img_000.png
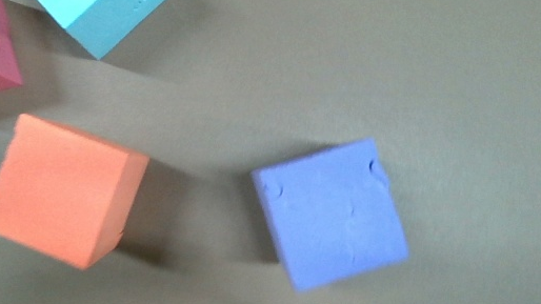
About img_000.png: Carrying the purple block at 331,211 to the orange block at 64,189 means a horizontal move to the left in the frame.
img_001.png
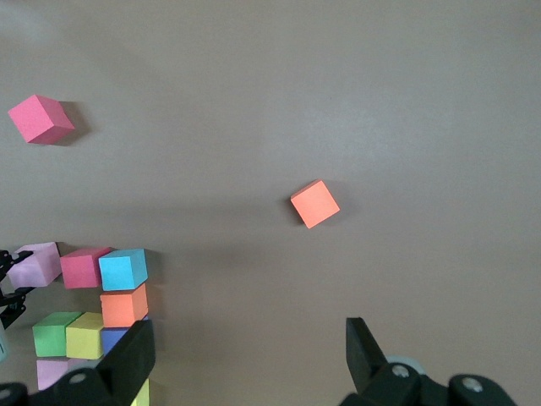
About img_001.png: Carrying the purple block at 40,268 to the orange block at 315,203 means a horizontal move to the right in the frame.
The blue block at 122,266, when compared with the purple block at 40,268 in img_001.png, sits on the right.
